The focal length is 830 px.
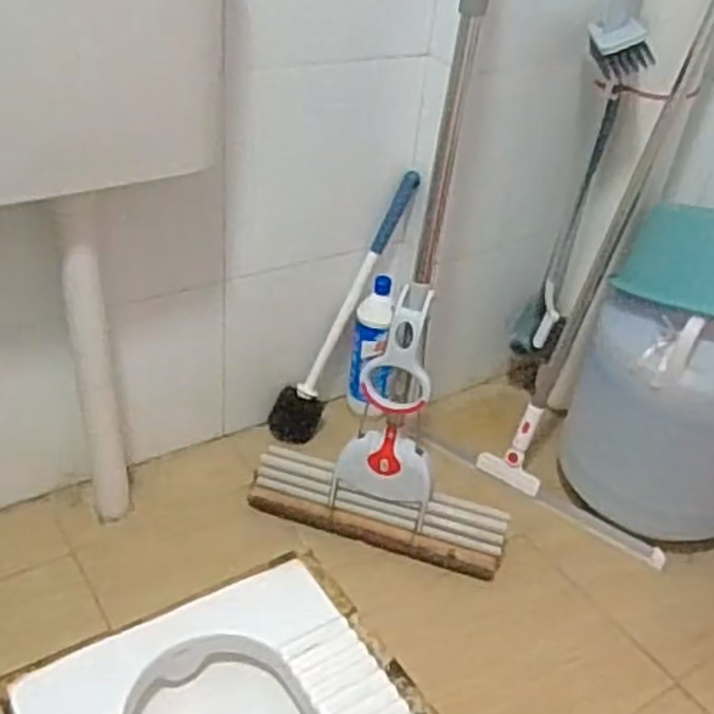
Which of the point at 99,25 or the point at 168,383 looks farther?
the point at 168,383

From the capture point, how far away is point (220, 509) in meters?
1.303

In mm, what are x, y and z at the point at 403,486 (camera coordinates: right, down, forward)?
(67, 188, 1198)

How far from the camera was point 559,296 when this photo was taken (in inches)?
55.76

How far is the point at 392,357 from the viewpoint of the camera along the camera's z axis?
1106mm

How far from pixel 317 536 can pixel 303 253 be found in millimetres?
440

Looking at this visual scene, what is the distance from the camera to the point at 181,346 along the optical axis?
4.142ft

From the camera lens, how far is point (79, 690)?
103.4cm

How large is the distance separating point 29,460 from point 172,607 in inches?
12.42

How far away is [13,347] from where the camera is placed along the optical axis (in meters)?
1.125

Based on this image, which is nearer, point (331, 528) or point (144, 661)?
point (144, 661)

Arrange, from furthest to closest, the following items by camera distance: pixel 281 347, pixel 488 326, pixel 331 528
pixel 488 326 → pixel 281 347 → pixel 331 528

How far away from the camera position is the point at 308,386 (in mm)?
1438

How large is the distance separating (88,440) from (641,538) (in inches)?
32.64

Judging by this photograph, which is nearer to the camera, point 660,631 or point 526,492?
point 660,631

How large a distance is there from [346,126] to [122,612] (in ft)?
2.523

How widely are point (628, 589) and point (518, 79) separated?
815mm

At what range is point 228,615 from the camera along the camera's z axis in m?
1.133

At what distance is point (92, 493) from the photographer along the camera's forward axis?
4.172 ft

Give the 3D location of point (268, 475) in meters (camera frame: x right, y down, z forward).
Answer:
(-0.136, 0.183, 1.282)

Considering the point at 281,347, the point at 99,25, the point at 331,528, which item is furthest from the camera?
the point at 281,347

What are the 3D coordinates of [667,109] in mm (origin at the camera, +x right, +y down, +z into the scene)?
(429, -341, 1154)

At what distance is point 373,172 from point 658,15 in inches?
18.08
